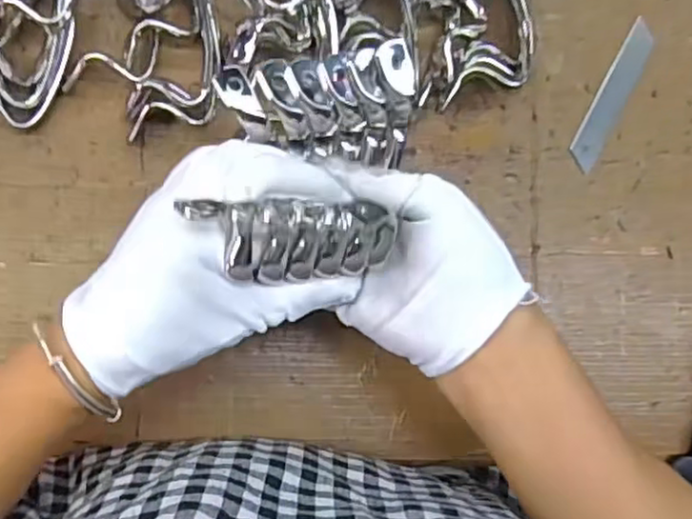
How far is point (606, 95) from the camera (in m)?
0.430
